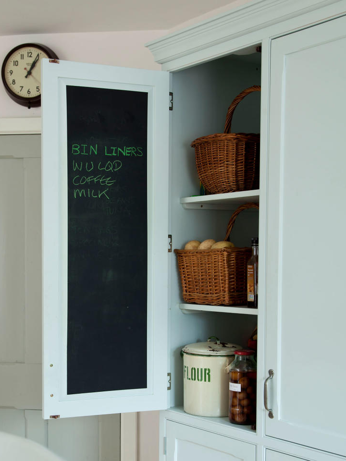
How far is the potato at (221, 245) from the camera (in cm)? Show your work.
Opposite edges: (210, 247), (233, 245)
Physical size ≈ 8.4 cm
Size in pixels = sqrt((233 - 210)^2 + (247 - 245)^2) = 23 px
Focal length ≈ 520 px
Distance from the camera = focal length * physical size / size in pixels = 520 * 8.4 / 23 = 189.9 cm
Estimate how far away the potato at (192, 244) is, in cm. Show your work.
Opposite edges: (184, 245), (200, 245)
Physical size ≈ 5.9 cm
Size in pixels = 200 - 184 = 16 px
Distance from the camera = focal length * physical size / size in pixels = 520 * 5.9 / 16 = 191.8 cm
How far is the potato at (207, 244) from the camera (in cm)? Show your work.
Opposite edges: (198, 245), (215, 243)
Physical size ≈ 6.3 cm
Size in pixels = sqrt((215 - 198)^2 + (245 - 243)^2) = 17 px
Distance from the camera = focal length * physical size / size in pixels = 520 * 6.3 / 17 = 192.7 cm
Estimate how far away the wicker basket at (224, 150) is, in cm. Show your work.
Opposite edges: (244, 89), (244, 191)
Physical size ≈ 37.0 cm
Size in pixels = 191 - 89 = 102 px
Distance from the camera = focal length * physical size / size in pixels = 520 * 37.0 / 102 = 188.6 cm
